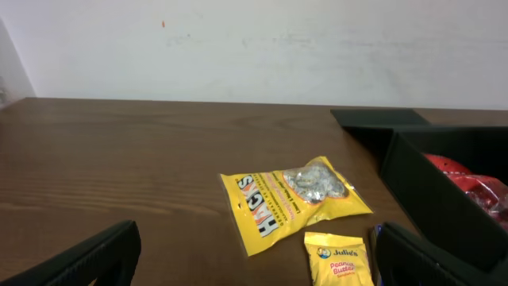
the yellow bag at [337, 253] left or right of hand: right
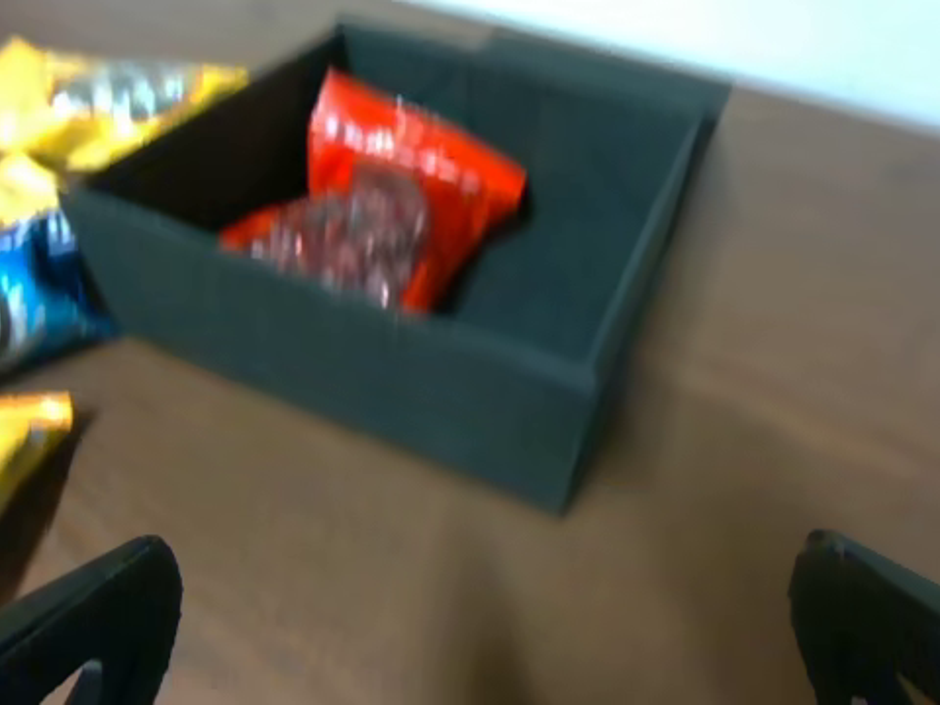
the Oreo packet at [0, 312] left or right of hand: left
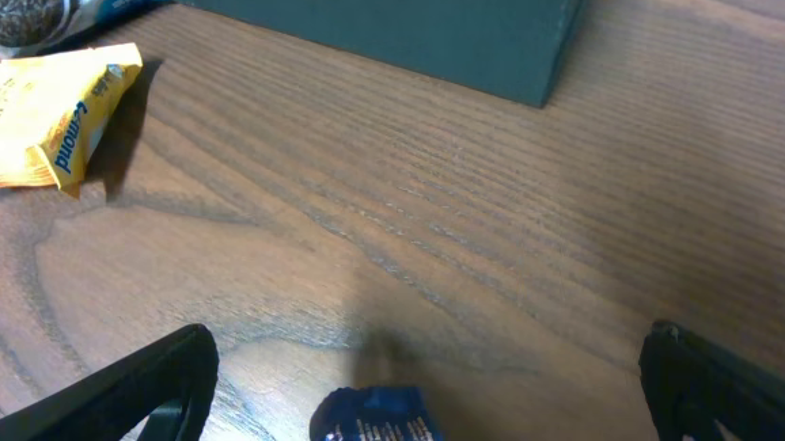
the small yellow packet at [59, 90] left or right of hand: left
